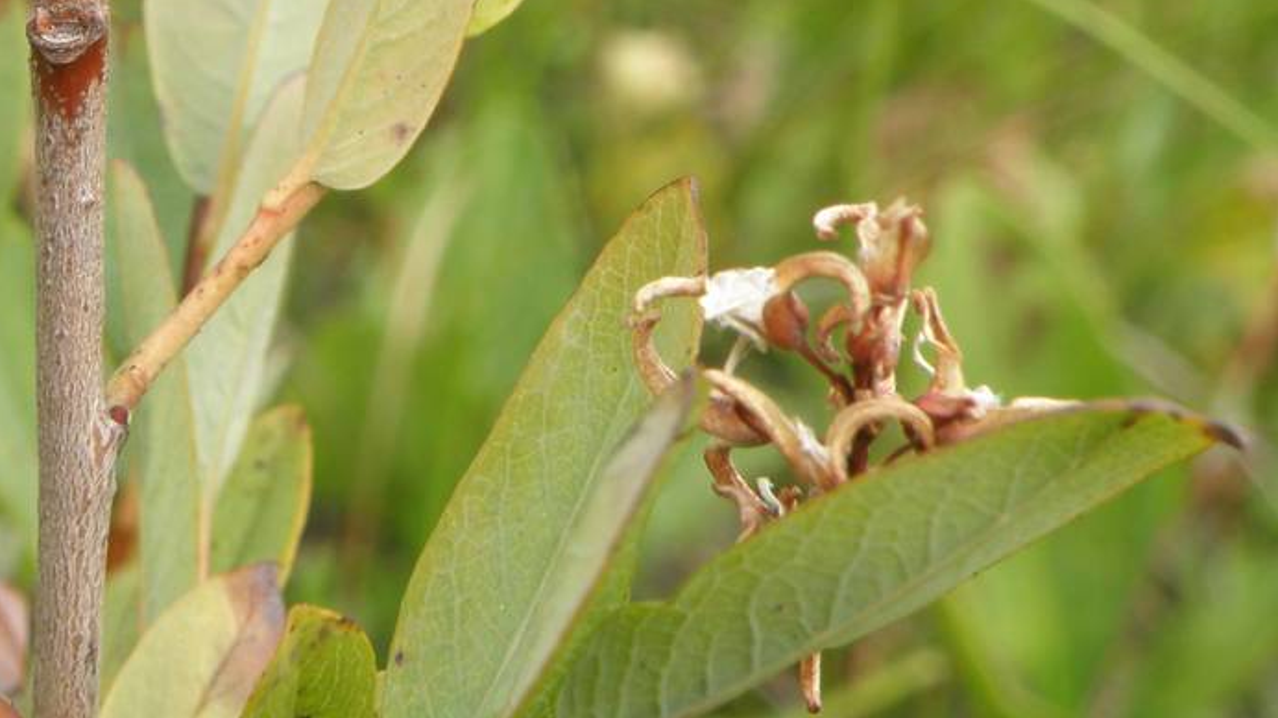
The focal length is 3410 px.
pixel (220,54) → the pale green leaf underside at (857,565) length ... 4.7 cm
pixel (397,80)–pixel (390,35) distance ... 0.2 cm
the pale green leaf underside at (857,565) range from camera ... 13.6 cm
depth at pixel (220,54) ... 16.8 cm
